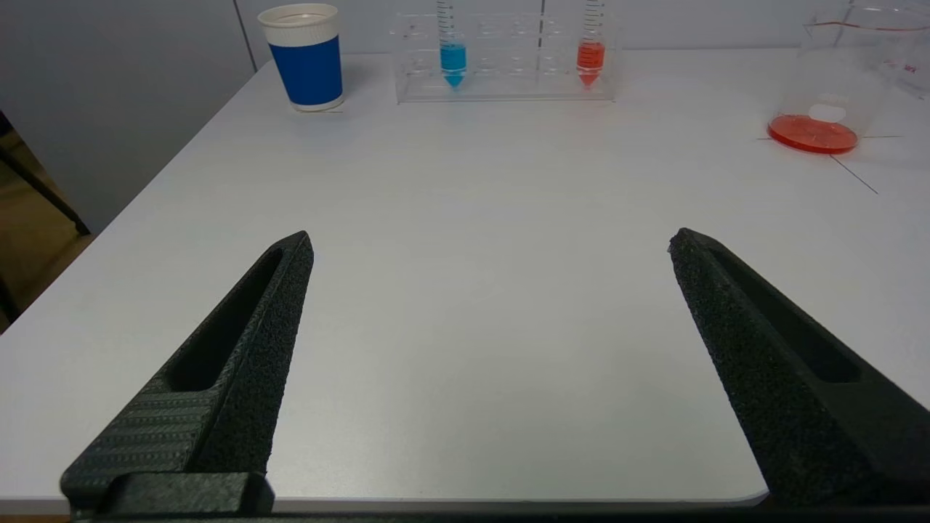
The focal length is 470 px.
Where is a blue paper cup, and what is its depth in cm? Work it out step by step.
Position in the image: (301, 24)
Opposite edges: (274, 60), (339, 55)
Size in pixels = sqrt((339 - 274)**2 + (60 - 55)**2) = 65 px
True size ~ 6.5 cm
Depth = focal length * true size / size in pixels = 470 * 6.5 / 65 = 47.0 cm
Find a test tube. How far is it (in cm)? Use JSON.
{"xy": [453, 53], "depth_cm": 49.8}
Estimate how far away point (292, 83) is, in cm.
49.6
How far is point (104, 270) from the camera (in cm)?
32.6
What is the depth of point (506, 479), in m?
0.210
